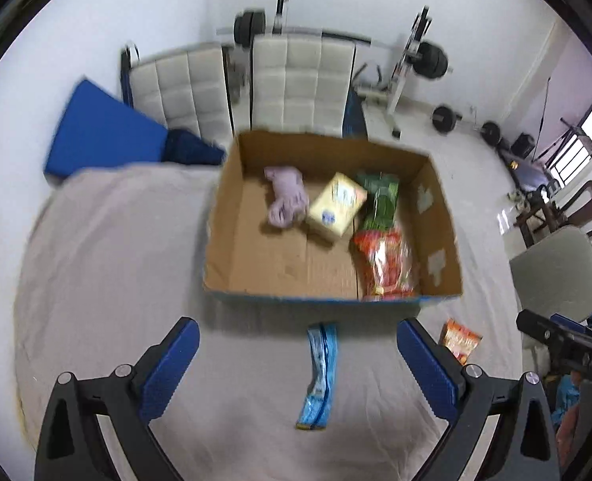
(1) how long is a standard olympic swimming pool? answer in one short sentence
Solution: an olympic pool is 50 metres long.
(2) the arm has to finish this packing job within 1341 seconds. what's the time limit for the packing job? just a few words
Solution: 1341 seconds
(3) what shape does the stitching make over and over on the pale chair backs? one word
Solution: squares
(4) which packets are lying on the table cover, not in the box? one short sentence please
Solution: there's a long blue packet and a small orange one.
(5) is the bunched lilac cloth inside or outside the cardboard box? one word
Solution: inside
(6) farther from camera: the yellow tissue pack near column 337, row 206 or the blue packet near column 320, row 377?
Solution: yellow tissue pack
